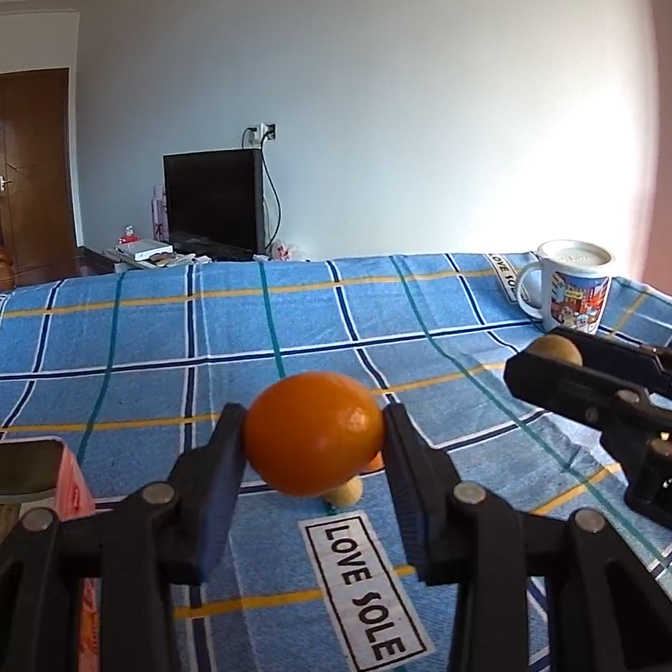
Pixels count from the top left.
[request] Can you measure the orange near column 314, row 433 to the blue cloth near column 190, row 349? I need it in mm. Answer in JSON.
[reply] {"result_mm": 289}
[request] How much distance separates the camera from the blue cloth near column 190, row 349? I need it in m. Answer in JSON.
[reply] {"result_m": 0.366}
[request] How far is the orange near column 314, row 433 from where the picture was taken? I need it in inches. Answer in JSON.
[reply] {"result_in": 3.9}
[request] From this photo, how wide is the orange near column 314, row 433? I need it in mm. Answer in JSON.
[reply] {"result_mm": 37}
